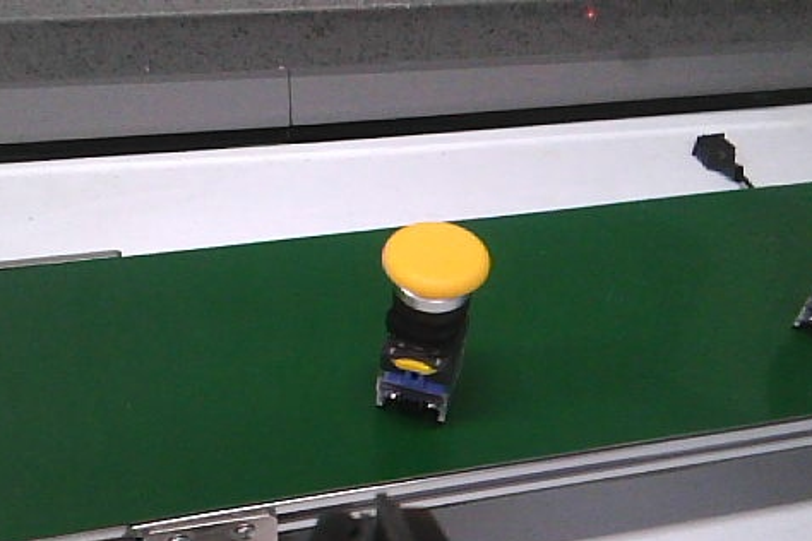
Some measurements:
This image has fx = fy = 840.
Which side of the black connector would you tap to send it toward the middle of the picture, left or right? Right.
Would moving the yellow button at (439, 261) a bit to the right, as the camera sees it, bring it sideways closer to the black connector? Yes.
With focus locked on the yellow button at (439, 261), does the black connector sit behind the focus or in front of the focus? Behind the focus.
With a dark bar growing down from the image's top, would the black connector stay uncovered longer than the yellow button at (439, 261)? No.
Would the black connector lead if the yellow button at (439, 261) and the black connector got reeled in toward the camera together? No.
